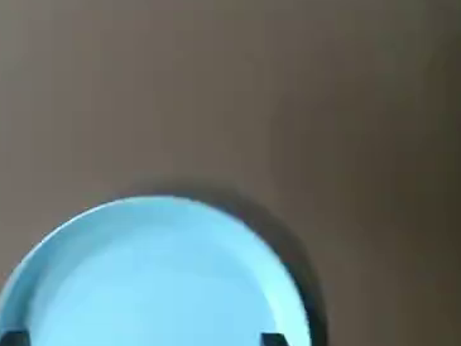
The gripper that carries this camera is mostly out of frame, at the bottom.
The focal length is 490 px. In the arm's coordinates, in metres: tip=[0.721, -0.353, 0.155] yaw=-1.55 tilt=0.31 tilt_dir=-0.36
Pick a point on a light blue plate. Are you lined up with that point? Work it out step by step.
Light blue plate: at (161, 323)
Spot straight below the gripper: (133, 304)
Error right in the picture ≈ 0.016 m
Error up in the picture ≈ -0.011 m
Picture right, in the arm's axes = (cos(yaw), sin(yaw)) = (cos(-1.55), sin(-1.55)) = (0.021, -1.000)
Picture up, in the arm's axes = (-sin(yaw), cos(yaw)) = (1.000, 0.021)
Move = error right × picture right + error up × picture up = 0.016 × (0.021, -1.000) + (-0.011) × (1.000, 0.021) = (-0.011, -0.016) m
Target = tip + move = (0.721, -0.353) + (-0.011, -0.016) = (0.710, -0.369) m
Distance to move = √((-0.011)² + (-0.016)²) = 0.019 m
Lined up (within 0.02 m)? 0.019 < 0.02, so yes
